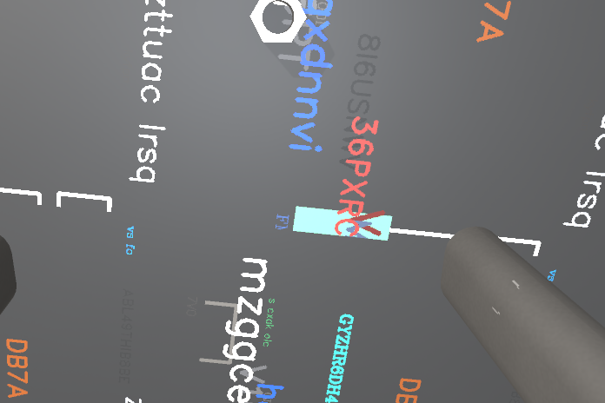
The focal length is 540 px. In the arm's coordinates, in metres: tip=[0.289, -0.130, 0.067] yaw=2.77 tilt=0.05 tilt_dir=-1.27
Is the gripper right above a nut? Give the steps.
Nut: pixel (295, 16)
Spot straight below the gripper: (237, 160)
Error right in the picture ≈ 0.024 m
Error up in the picture ≈ 0.061 m
Picture right, in the arm's axes = (cos(yaw), sin(yaw)) = (cos(2.77), sin(2.77)) = (-0.932, 0.363)
Picture up, in the arm's axes = (-sin(yaw), cos(yaw)) = (-0.363, -0.932)
Move = error right × picture right + error up × picture up = 0.024 × (-0.932, 0.363) + 0.061 × (-0.363, -0.932) = (-0.045, -0.048) m
New position = tip + move = (0.289, -0.130) + (-0.045, -0.048) = (0.244, -0.178) m
Distance to move = √((-0.045)² + (-0.048)²) = 0.066 m
Lined up (within 0.02 m)? 0.066 ≥ 0.02, so no
